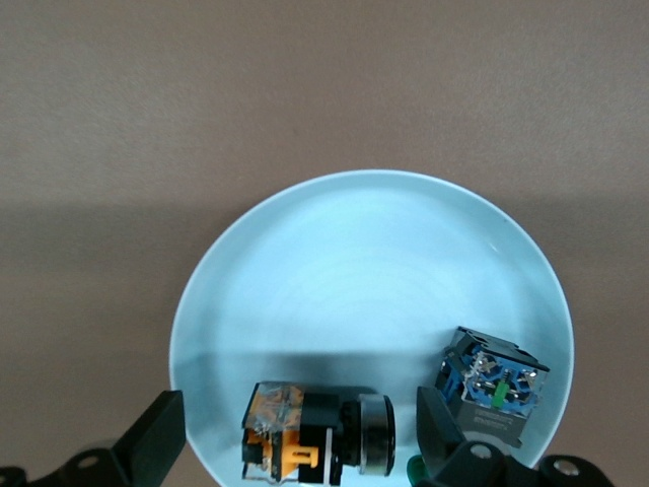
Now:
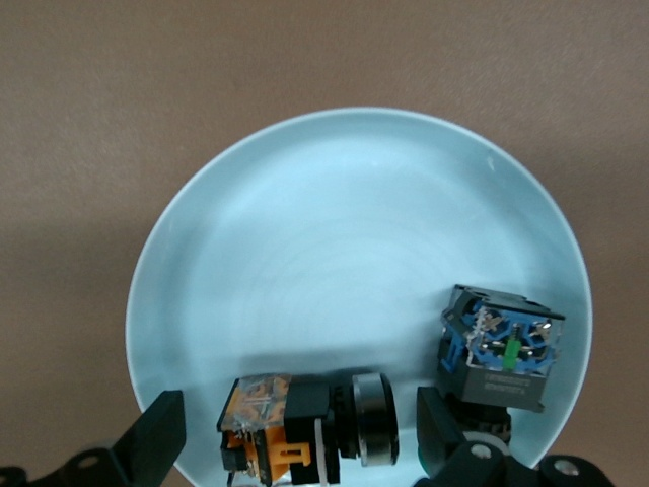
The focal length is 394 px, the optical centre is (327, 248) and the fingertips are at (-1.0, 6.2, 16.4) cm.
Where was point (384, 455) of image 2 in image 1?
[381, 466]
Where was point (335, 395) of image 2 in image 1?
[343, 409]
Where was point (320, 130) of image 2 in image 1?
[363, 182]
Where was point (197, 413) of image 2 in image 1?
[218, 407]
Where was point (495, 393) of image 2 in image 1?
[482, 426]
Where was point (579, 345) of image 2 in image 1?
[559, 392]
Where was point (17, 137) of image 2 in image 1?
[101, 150]
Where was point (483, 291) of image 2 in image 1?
[482, 336]
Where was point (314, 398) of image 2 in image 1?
[326, 409]
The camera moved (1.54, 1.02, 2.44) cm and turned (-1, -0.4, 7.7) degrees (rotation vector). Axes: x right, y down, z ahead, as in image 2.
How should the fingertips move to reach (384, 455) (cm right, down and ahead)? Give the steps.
Match in image 1: (381, 466)
Lens distortion: small
Corrected for the turn = (381, 466) rotated by (1, 0.4, -7.7) degrees = (411, 448)
Disparity in x = 411 - 384 = 27 px
Pixels from centre = 411 - 327 = 84 px
Depth = (focal length * move right - pixels from centre * move ahead) / disparity = (394 * 1.54 - 84 * 2.44) / 27 = (606.76 - 204.96) / 27 = 401.8 / 27 = 14.9 cm
Right of the camera = (x - centre x) * depth / focal length = (384 - 327) * 14.9 / 394 = 2.2 cm
Down from the camera = (y - centre y) * depth / focal length = (455 - 248) * 14.9 / 394 = 7.8 cm
From the fingertips = (right, down, depth) - fingertips = (2.2, 7.8, 14.9) - (-1.0, 6.2, 16.4) = (3.2, 1.6, -1.5) cm
Is that point where the fingertips would close? maybe
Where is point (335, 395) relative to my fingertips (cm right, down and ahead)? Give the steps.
Match in image 1: (343, 409)
Lens distortion: small
Corrected for the turn = (343, 409) rotated by (1, 0.4, -7.7) degrees = (366, 397)
Disparity in x = 366 - 335 = 31 px
Pixels from centre = 366 - 327 = 39 px
Depth = (focal length * move right - pixels from centre * move ahead) / disparity = (394 * 1.54 - 39 * 2.44) / 31 = (606.76 - 95.16) / 31 = 511.6 / 31 = 16.5 cm
Right of the camera = (x - centre x) * depth / focal length = (335 - 327) * 16.5 / 394 = 0.3 cm
Down from the camera = (y - centre y) * depth / focal length = (395 - 248) * 16.5 / 394 = 6.2 cm
From the fingertips = (right, down, depth) - fingertips = (0.3, 6.2, 16.5) - (-1.0, 6.2, 16.4) = (1.3, 0.0, 0.1) cm
Is that point where the fingertips would close? yes
